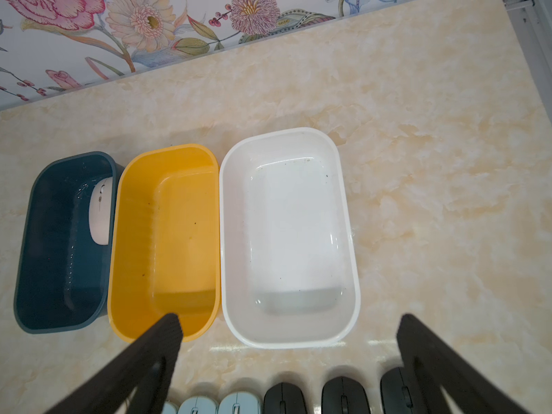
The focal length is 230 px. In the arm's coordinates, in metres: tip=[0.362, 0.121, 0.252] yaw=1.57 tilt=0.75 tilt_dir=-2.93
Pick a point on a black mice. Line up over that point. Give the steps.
Black mice: pixel (343, 393)
Spot straight below the gripper: (323, 286)
Offset right in the image ≈ 0.022 m
Offset up in the image ≈ -0.110 m
Image right, in the arm's axes = (cos(yaw), sin(yaw)) = (cos(1.57), sin(1.57)) = (0.001, 1.000)
Image up, in the arm's axes = (-sin(yaw), cos(yaw)) = (-1.000, 0.001)
Move = offset right × image right + offset up × image up = 0.022 × (0.001, 1.000) + (-0.110) × (-1.000, 0.001) = (0.110, 0.022) m
Target = tip + move = (0.362, 0.121) + (0.110, 0.022) = (0.472, 0.143) m
Length of the move = √(0.110² + 0.022²) = 0.112 m
Lined up before moving (within 0.02 m)? 0.112 ≥ 0.02, so no
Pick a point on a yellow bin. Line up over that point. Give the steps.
Yellow bin: pixel (166, 256)
Spot straight below the gripper: (323, 286)
Offset right in the image ≈ -0.250 m
Offset up in the image ≈ 0.037 m
Image right, in the arm's axes = (cos(yaw), sin(yaw)) = (cos(1.57), sin(1.57)) = (0.001, 1.000)
Image up, in the arm's axes = (-sin(yaw), cos(yaw)) = (-1.000, 0.001)
Move = offset right × image right + offset up × image up = -0.250 × (0.001, 1.000) + 0.037 × (-1.000, 0.001) = (-0.037, -0.250) m
Target = tip + move = (0.362, 0.121) + (-0.037, -0.250) = (0.325, -0.129) m
Length of the move = √((-0.037)² + (-0.250)²) = 0.253 m
Lined up before moving (within 0.02 m)? 0.253 ≥ 0.02, so no
